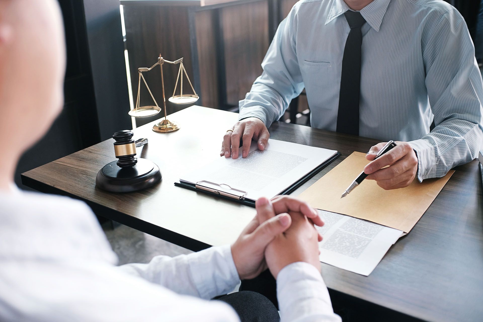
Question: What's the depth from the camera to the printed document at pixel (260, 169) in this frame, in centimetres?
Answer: around 117.7 centimetres

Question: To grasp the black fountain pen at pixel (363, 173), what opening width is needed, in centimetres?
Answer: around 1.2 centimetres

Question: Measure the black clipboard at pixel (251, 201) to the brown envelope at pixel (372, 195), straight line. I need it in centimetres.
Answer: around 21.6 centimetres

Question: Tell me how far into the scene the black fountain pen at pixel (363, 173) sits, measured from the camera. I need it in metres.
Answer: around 1.070 metres

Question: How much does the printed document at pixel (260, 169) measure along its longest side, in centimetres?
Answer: around 30.5 centimetres

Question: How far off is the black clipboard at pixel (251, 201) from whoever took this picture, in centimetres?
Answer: around 106.6 centimetres

